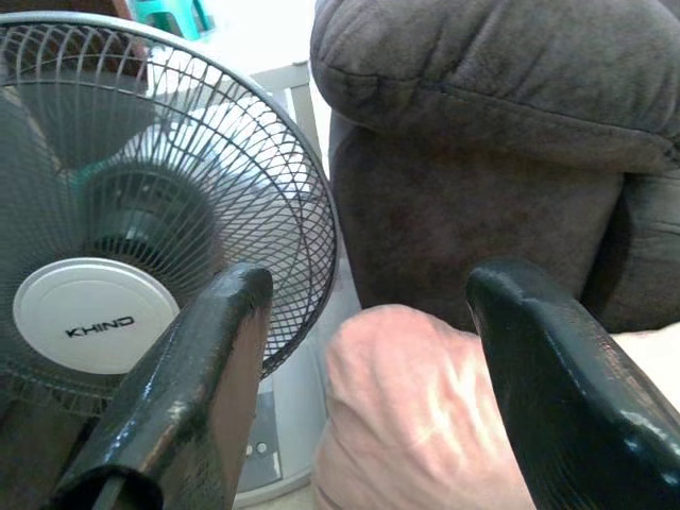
Input: distance camera point [410, 36]
I need it in centimetres. Just the number.
Output: 22.7
Input: distance camera the pillow located at [425, 414]
I need it in centimetres. Just the number.
Output: 31.9
Input: distance camera point [285, 192]
I need it in centimetres. Just the number.
Output: 33.1
Input: distance camera point [122, 65]
I need it in centimetres. Just the number.
Output: 25.6
Input: distance camera point [537, 64]
I need it in centimetres. Just the number.
Output: 22.9
Input: distance camera point [537, 376]
I need it in centimetres. Just the number.
Output: 6.8
Input: How far back from the lens is point [16, 363] (centimetres)? Just the number.
Output: 30.3
Input: Say the depth of point [225, 274]. I need it in centimetres. Just the number.
Output: 9.0
